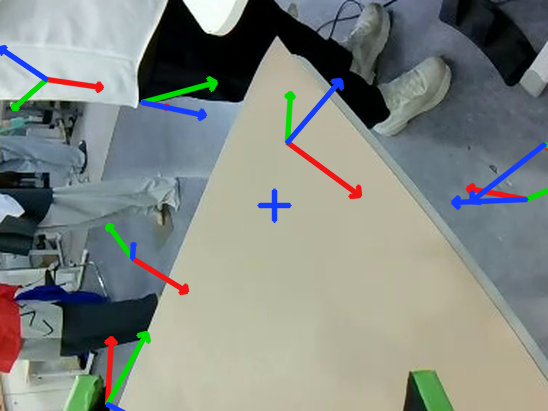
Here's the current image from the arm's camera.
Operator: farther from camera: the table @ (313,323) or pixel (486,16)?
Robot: pixel (486,16)
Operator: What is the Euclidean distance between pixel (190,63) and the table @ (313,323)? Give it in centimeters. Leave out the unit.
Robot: 70
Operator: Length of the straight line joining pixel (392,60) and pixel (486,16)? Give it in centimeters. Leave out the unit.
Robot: 36
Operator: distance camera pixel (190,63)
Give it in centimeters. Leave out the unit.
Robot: 101
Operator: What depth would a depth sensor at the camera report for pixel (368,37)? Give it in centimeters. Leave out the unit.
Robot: 149
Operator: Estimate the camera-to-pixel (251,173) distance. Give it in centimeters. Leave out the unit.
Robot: 54
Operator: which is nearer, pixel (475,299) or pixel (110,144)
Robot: pixel (475,299)
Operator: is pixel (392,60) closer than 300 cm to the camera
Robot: Yes
